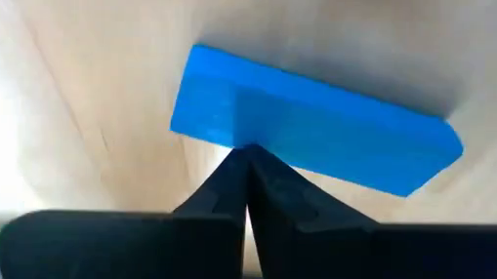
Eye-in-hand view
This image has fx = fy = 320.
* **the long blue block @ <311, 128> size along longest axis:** 9.0 centimeters.
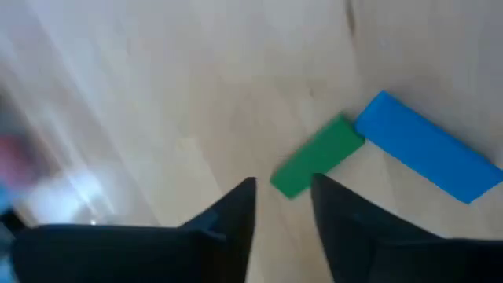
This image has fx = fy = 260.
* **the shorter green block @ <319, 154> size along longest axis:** 7.6 centimeters.
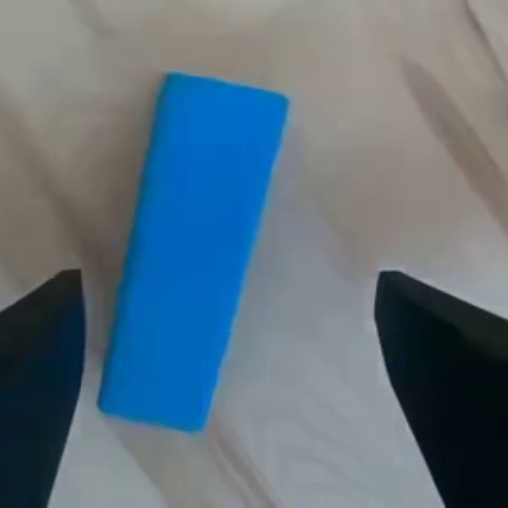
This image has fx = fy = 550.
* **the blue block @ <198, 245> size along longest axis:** 6.9 centimeters.
